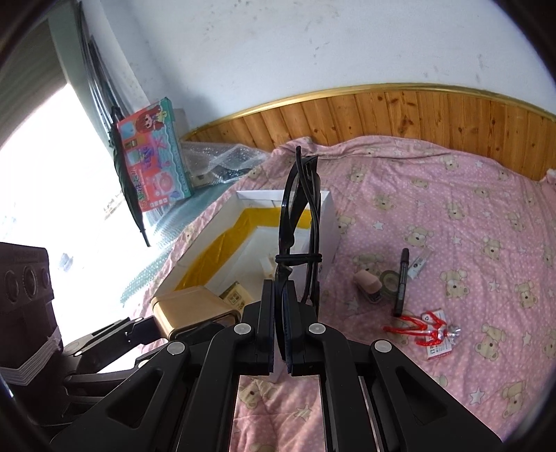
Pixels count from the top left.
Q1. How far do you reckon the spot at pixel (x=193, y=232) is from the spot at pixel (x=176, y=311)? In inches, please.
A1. ~21.6 in.

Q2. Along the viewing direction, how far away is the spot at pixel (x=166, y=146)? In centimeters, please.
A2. ~81.8 cm.

